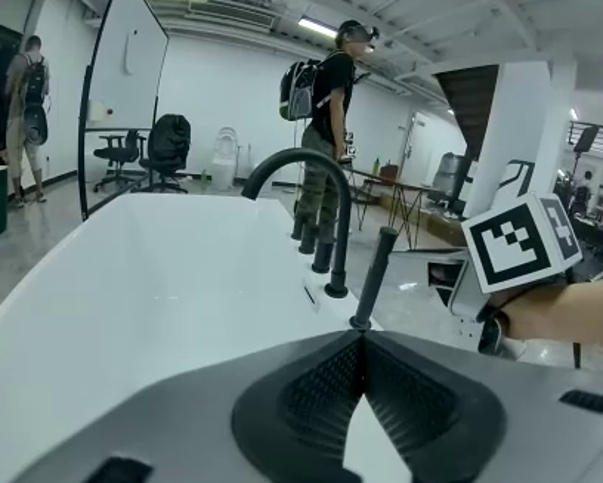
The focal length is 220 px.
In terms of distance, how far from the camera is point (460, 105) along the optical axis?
3087 millimetres

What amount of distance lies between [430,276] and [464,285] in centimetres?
4.5

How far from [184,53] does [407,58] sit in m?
4.059

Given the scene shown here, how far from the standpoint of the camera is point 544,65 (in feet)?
4.304

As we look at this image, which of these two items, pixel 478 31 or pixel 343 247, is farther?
pixel 478 31

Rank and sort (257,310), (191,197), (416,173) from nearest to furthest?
(257,310), (191,197), (416,173)

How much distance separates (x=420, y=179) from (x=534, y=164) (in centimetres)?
325.0

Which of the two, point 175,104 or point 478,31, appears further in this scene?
point 175,104

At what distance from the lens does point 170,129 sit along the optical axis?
2.942 metres

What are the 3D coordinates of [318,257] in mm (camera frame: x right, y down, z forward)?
(42, 42, 573)

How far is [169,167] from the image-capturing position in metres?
2.921

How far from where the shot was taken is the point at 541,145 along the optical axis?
134.5 centimetres

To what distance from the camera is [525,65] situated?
4.871 ft

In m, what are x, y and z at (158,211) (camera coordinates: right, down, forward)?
(-0.600, -0.111, 0.904)

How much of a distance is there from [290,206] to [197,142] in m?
2.222

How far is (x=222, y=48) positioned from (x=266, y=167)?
15.206 ft

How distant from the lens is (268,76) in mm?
3661

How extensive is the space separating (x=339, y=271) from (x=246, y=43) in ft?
15.416

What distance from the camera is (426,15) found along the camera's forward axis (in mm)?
1747

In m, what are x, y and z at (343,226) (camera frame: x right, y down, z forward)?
(0.085, -0.030, 0.451)

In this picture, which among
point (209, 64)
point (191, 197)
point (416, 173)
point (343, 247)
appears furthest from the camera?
point (416, 173)

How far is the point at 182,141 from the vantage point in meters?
2.984

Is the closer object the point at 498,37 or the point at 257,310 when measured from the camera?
the point at 257,310
